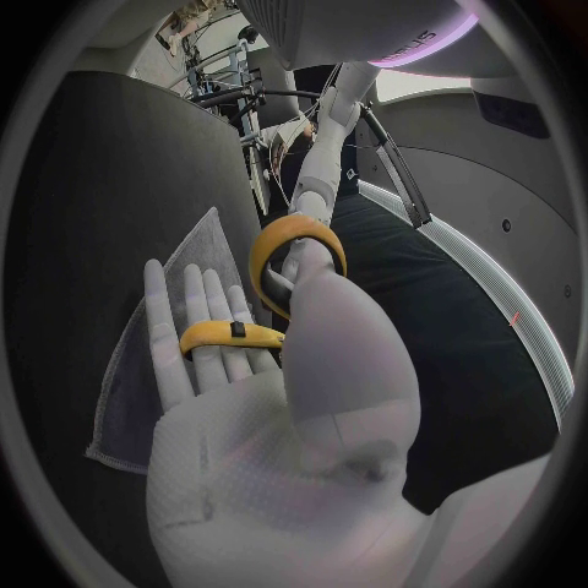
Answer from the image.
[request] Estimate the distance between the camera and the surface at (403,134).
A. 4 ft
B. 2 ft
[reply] A. 4 ft
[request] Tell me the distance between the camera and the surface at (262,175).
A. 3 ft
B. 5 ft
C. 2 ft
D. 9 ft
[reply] B. 5 ft
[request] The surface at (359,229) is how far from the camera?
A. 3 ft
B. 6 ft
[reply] B. 6 ft
